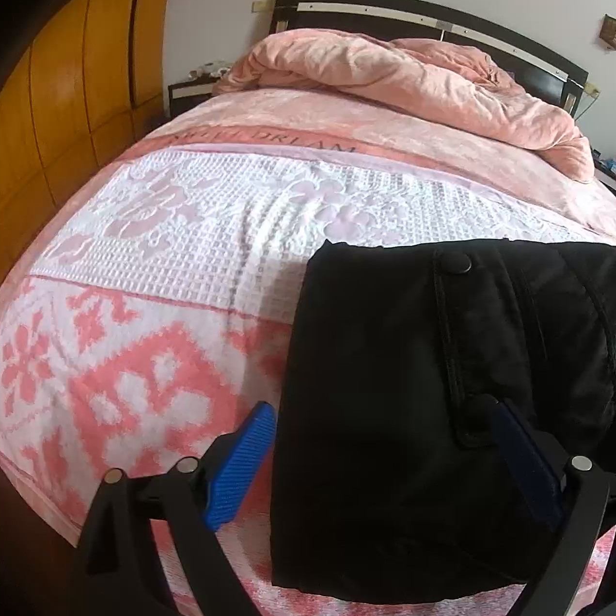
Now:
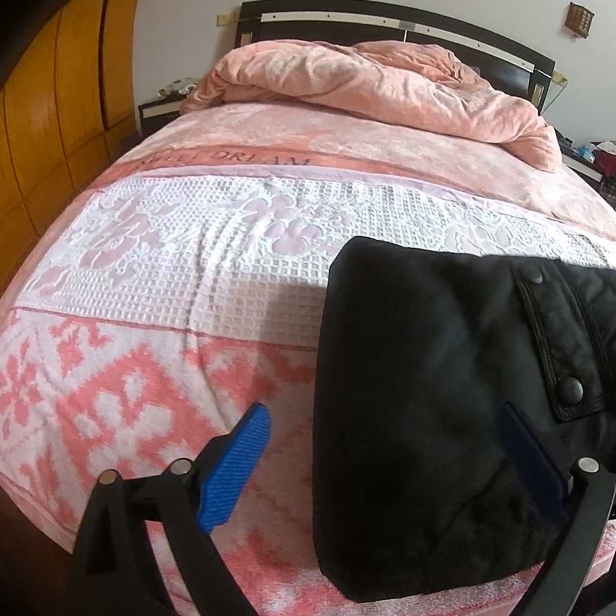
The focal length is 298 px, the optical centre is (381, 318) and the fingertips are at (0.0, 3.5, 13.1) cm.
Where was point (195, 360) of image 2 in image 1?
[240, 344]
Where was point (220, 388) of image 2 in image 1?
[269, 376]
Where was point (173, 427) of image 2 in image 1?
[210, 417]
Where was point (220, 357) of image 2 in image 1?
[269, 342]
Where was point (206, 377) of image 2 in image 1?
[252, 363]
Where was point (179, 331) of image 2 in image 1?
[221, 311]
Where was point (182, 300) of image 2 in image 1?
[225, 277]
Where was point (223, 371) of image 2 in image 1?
[273, 358]
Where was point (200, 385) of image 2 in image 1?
[246, 371]
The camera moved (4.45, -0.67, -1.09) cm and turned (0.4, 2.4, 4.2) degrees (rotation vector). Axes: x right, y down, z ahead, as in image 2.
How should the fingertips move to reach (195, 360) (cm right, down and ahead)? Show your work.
Match in image 1: (240, 344)
Lens distortion: too large to triangulate
Depth by eye ≈ 22.4 cm
Right of the camera ≈ -16.5 cm
Down from the camera ≈ 3.7 cm
From the fingertips = (right, down, depth) - fingertips = (-16.5, 3.7, 22.4) - (0.0, 3.5, 13.1) = (-16.5, 0.2, 9.3) cm
Is that point where the fingertips would close? no
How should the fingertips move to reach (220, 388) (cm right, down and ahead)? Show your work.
Match in image 1: (269, 376)
Lens distortion: too large to triangulate
Depth by eye ≈ 21.6 cm
Right of the camera ≈ -13.4 cm
Down from the camera ≈ 5.8 cm
From the fingertips = (right, down, depth) - fingertips = (-13.4, 5.8, 21.6) - (0.0, 3.5, 13.1) = (-13.4, 2.3, 8.5) cm
Is that point where the fingertips would close? no
